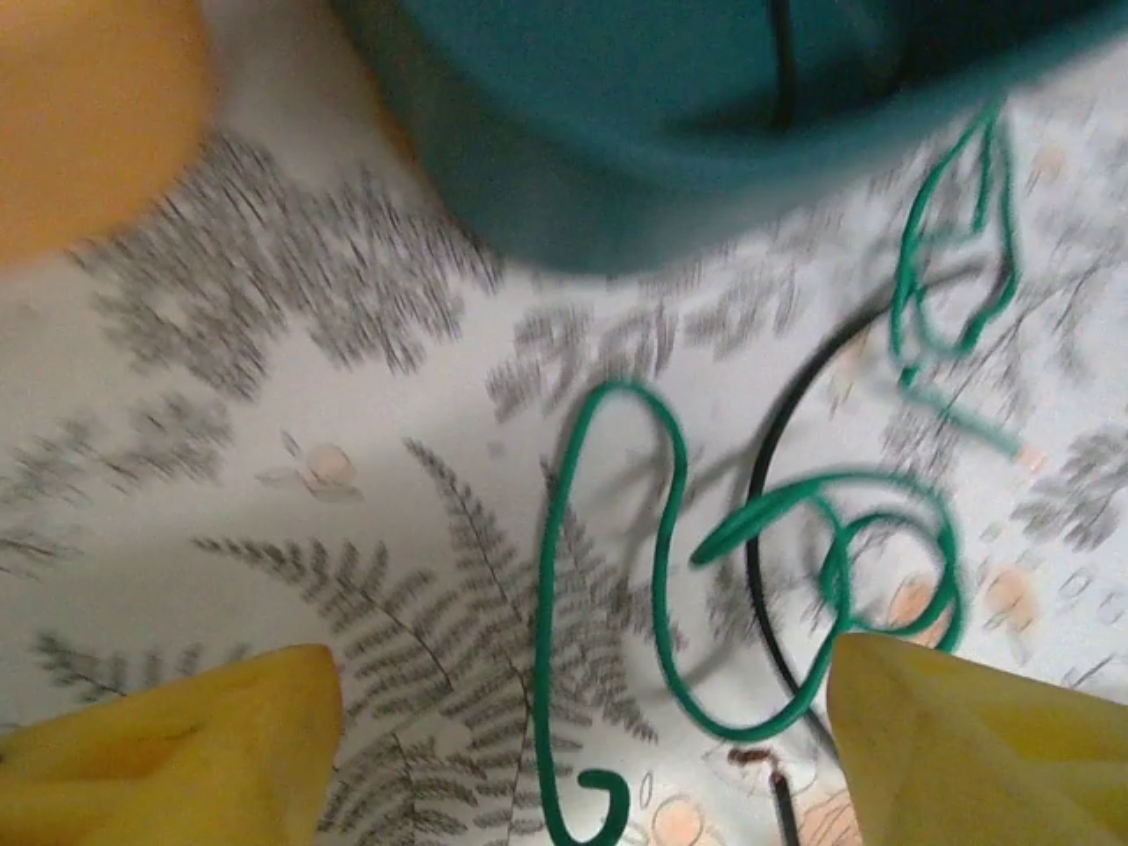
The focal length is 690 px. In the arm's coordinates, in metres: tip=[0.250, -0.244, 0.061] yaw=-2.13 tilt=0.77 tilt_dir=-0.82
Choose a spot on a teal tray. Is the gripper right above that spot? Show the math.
Teal tray: pixel (705, 159)
Going straight down, the gripper lands at: (527, 660)
Gap right in the picture ≈ 0.012 m
Gap up in the picture ≈ 0.068 m
Picture right, in the arm's axes = (cos(yaw), sin(yaw)) = (cos(-2.13), sin(-2.13)) = (-0.531, -0.848)
Picture up, in the arm's axes = (-sin(yaw), cos(yaw)) = (0.848, -0.531)
Move = gap right * picture right + gap up * picture up = 0.012 * (-0.531, -0.848) + 0.068 * (0.848, -0.531) = (0.051, -0.046) m
New position = tip + move = (0.250, -0.244) + (0.051, -0.046) = (0.301, -0.290) m
Length of the move = sqrt(0.051^2 + (-0.046)^2) = 0.069 m
Lined up (within 0.02 m)? 0.069 >= 0.02, so no
